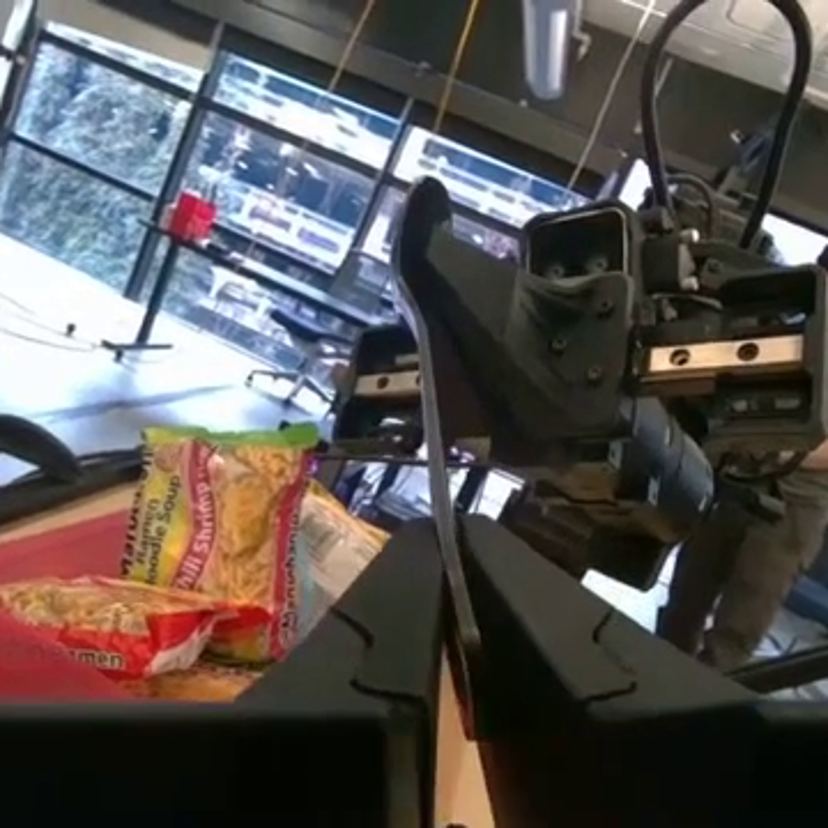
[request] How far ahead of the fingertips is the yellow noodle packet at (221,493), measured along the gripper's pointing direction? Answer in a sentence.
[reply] The forward offset of the yellow noodle packet at (221,493) from the gripper's fingertips along the tool axis is 0.294 m.
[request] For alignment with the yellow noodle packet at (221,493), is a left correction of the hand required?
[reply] Yes
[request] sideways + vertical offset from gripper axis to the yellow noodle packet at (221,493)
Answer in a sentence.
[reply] To line the gripper up with the yellow noodle packet at (221,493) in its own frame, it should move 0.106 m left and 0.131 m down.
